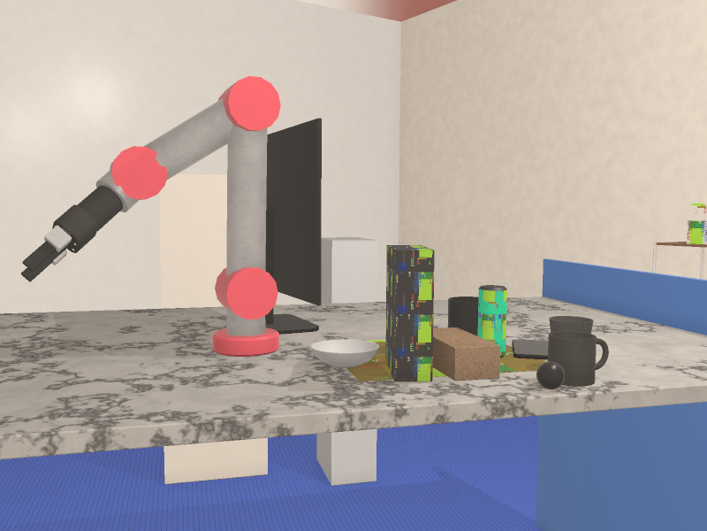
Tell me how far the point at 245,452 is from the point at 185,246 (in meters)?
0.845

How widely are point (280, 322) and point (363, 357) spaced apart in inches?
18.33

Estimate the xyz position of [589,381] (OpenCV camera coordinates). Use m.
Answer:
(0.378, 0.186, 1.054)

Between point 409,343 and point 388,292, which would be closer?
point 409,343

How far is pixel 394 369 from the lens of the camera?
106.6cm

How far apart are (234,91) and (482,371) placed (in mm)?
665

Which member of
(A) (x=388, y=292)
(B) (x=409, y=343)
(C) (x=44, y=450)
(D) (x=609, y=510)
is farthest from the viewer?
(D) (x=609, y=510)

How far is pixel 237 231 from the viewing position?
4.120 ft

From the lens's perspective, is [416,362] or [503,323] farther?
[503,323]

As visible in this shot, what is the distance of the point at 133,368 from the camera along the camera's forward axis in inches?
45.32

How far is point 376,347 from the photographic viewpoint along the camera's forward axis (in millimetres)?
1196

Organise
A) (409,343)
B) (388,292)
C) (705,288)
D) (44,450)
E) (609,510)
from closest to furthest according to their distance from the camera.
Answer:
(44,450) → (409,343) → (388,292) → (705,288) → (609,510)

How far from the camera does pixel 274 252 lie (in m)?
1.537

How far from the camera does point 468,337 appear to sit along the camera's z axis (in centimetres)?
116.1

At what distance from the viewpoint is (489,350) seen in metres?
1.087

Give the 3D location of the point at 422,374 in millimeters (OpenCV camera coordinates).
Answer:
(112, 177, 1069)

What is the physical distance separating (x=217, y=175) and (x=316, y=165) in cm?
129.0

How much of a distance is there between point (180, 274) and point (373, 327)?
1.163 metres

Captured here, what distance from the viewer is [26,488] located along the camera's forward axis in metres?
2.494

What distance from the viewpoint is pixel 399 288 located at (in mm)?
1056

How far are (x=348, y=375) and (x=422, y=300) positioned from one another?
0.183 meters

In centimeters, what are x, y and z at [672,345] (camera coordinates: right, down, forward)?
(66.4, 16.7, 137.5)
